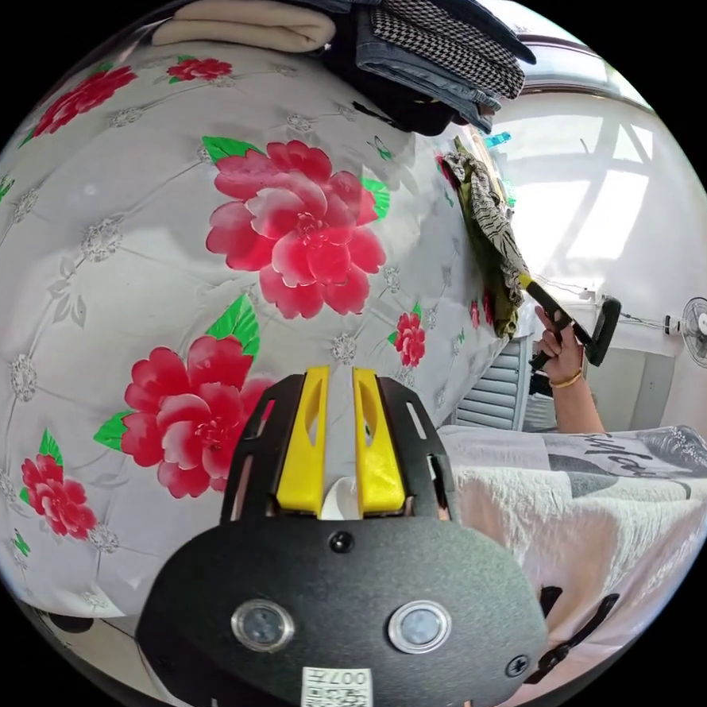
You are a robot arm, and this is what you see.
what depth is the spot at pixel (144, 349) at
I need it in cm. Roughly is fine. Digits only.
11
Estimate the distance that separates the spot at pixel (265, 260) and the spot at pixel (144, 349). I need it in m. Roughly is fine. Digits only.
0.12
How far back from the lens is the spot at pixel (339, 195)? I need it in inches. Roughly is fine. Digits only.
9
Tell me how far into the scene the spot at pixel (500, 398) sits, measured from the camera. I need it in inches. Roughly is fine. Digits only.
59
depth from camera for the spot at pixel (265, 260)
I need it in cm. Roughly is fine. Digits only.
17
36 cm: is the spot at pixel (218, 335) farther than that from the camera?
no
